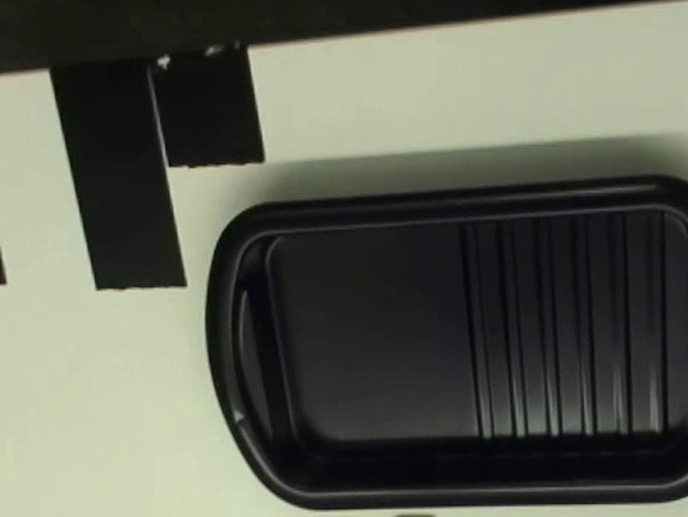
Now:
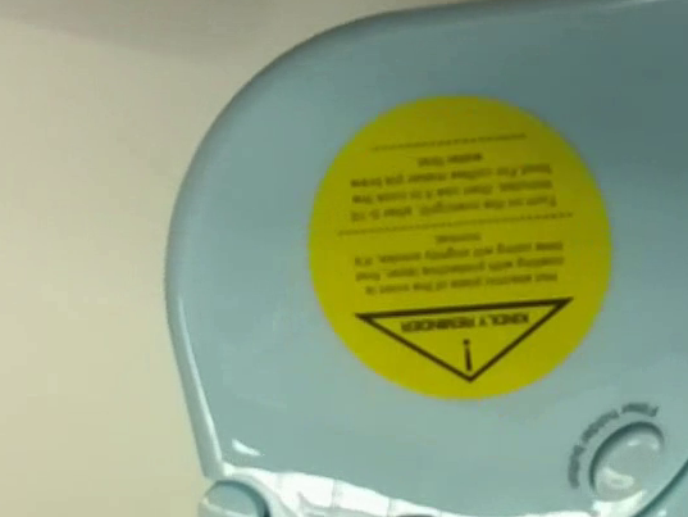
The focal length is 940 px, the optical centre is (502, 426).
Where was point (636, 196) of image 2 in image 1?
out of view
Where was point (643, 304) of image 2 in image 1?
out of view
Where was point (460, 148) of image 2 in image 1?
out of view
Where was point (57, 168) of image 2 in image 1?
out of view
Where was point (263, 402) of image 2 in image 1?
out of view
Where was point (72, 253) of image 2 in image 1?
out of view
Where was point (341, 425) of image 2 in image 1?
out of view
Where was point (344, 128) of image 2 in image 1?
out of view
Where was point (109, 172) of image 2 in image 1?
out of view
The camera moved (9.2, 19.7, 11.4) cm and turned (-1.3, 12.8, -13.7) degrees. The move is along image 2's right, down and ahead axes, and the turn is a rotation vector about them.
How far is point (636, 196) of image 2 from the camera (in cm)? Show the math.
Match in image 1: out of view, so can't triangulate
Depth ≈ 19.4 cm
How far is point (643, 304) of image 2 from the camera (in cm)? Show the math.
Match in image 1: out of view, so can't triangulate
Depth ≈ 20.3 cm
